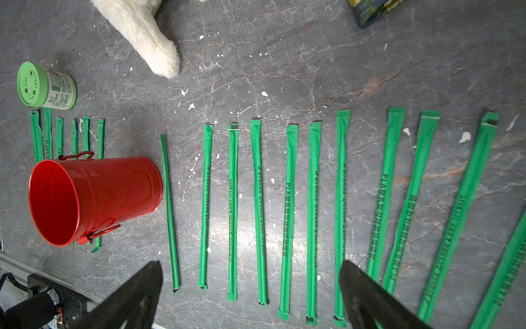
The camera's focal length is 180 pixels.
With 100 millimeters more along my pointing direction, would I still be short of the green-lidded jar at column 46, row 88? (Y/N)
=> Y
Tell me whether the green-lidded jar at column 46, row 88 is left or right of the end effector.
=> left
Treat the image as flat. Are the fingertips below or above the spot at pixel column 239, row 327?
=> above
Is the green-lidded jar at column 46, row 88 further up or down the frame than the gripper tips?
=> up
